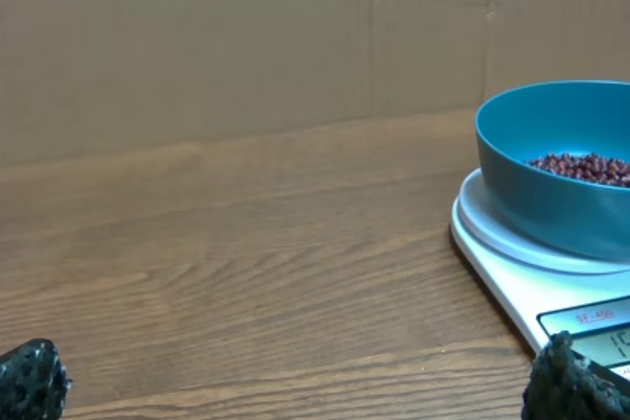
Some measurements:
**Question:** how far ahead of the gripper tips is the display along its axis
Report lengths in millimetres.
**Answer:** 136

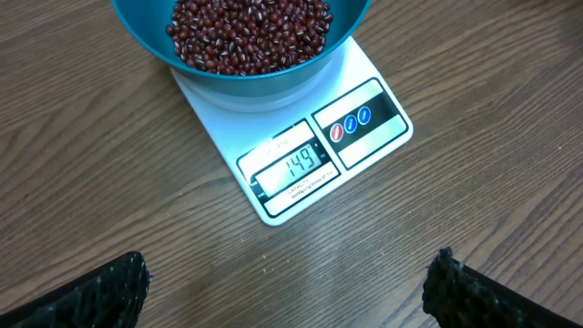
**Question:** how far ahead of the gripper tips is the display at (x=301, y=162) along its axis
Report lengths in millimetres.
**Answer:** 147

